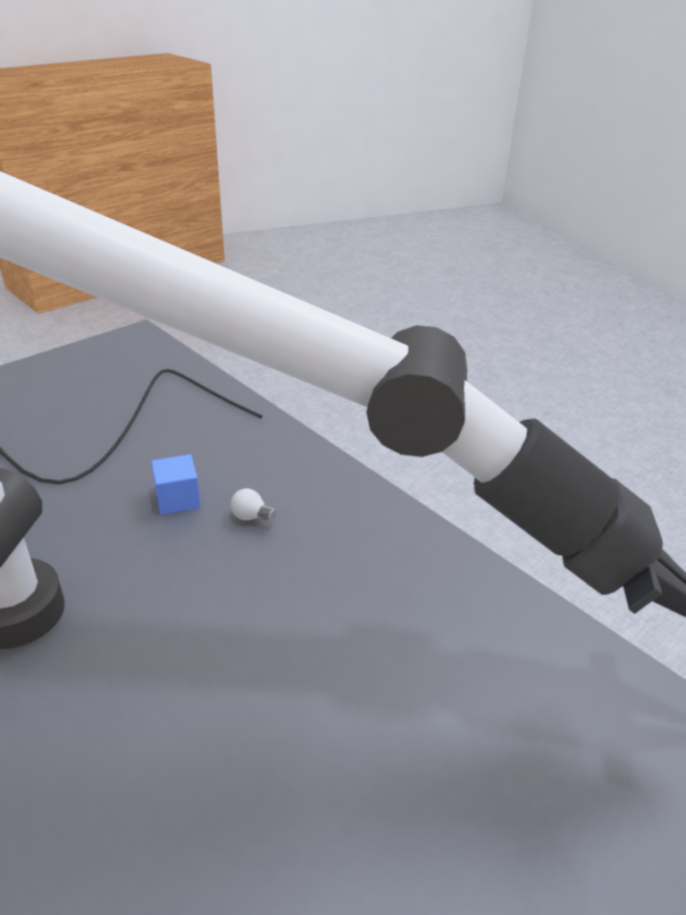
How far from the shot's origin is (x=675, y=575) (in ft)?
1.651

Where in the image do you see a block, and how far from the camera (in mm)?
(176, 484), 728 mm

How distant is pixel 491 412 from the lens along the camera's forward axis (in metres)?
0.459

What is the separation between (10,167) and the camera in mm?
2571

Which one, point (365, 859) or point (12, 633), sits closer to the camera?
point (365, 859)

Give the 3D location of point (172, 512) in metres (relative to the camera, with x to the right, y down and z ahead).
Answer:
(-0.174, 0.056, 0.746)

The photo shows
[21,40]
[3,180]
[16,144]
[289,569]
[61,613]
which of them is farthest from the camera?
[21,40]

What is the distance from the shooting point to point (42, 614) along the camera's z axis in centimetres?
60.2

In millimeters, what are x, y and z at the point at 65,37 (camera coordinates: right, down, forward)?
(-1120, -1697, 2954)

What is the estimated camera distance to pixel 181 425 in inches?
34.42

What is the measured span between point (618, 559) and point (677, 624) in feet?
4.630

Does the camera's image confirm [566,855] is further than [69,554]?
No

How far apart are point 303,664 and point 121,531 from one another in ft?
0.799

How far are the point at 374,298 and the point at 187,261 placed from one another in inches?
107.76

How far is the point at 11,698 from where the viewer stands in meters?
0.568

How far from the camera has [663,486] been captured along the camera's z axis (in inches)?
83.29

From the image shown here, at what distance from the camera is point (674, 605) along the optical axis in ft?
1.595

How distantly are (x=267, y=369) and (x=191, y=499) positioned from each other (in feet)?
6.186
